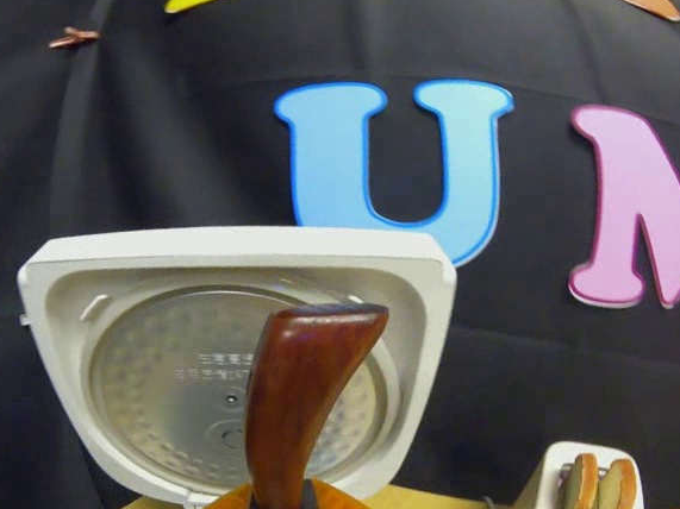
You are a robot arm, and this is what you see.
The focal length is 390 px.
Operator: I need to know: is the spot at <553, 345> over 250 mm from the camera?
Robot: Yes
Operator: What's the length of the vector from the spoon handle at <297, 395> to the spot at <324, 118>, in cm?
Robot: 49.5 cm
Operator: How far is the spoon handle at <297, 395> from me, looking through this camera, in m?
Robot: 0.088 m
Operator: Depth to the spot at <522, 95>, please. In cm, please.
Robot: 44.2 cm
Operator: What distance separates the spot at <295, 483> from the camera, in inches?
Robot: 3.7 in
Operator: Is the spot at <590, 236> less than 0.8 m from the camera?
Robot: Yes
